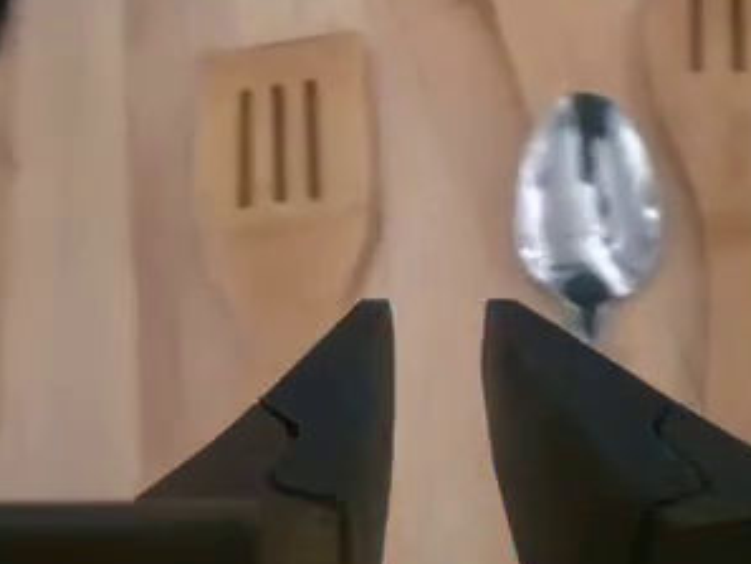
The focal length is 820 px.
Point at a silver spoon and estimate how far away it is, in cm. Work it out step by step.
Position in the image: (587, 223)
Edge pixels: (523, 155), (654, 269)
Span in pixels = √((654 − 523)² + (269 − 155)²) = 174 px
Physical span ≈ 5.0 cm
Distance = focal length × physical span / span in pixels = 820 × 5.0 / 174 = 23.6 cm
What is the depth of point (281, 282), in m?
0.25
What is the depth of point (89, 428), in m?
0.25
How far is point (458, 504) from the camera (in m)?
0.22
